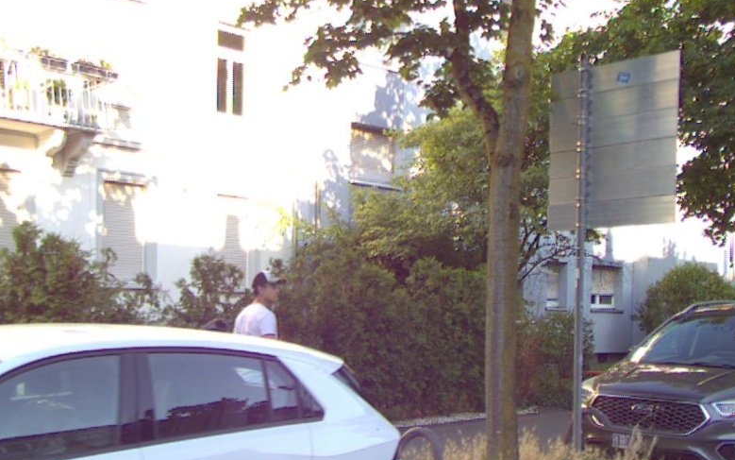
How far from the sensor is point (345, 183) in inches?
867

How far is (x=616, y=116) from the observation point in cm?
748

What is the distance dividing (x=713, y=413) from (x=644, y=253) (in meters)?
24.7

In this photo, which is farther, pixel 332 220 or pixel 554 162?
pixel 332 220

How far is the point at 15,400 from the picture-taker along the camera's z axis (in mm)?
4691

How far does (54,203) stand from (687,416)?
12260 millimetres

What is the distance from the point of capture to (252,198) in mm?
20051

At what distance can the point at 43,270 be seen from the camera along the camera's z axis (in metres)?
11.3

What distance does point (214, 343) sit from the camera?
13.6ft

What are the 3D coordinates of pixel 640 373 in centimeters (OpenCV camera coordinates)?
(225, 117, 812)

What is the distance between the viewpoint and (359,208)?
713 inches

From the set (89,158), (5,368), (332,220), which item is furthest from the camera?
(332,220)

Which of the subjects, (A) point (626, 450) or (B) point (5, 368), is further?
(A) point (626, 450)

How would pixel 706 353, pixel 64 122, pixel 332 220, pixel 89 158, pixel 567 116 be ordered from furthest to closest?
pixel 332 220, pixel 89 158, pixel 64 122, pixel 706 353, pixel 567 116

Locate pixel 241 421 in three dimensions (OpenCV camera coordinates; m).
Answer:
(-0.56, 0.81, 4.04)

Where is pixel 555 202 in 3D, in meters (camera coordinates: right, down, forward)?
(1.45, -0.19, 7.73)

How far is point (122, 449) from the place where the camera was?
5.15m

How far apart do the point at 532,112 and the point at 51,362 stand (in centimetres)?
439

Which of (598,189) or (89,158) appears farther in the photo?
(89,158)

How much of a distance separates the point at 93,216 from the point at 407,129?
6.68 meters

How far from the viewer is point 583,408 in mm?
7354

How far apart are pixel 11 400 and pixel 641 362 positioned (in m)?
5.90

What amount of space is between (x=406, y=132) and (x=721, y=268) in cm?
1926
